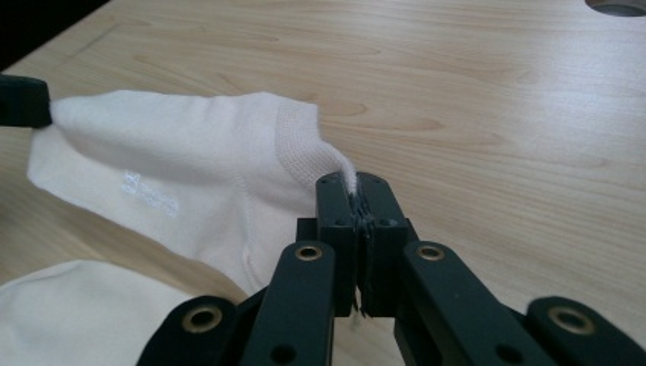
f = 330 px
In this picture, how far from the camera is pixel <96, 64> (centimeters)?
33.9 centimeters
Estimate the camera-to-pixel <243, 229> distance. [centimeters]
12.7 centimeters
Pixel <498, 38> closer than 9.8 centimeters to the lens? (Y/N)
N
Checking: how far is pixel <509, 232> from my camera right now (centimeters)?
15.5 centimeters
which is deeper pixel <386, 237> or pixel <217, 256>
pixel <217, 256>
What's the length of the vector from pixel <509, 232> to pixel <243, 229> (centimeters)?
12.2 centimeters
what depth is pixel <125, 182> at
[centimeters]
16.3 centimeters
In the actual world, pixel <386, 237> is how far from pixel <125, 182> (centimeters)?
14.3 centimeters
